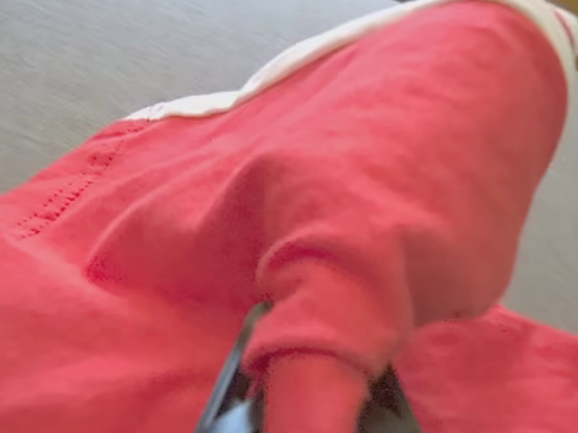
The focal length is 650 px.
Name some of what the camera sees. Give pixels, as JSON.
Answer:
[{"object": "garment", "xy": [309, 354]}]

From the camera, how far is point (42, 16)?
30.2 cm

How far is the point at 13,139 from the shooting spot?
272 millimetres

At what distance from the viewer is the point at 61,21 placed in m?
0.301

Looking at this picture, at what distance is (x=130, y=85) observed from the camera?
0.303 metres
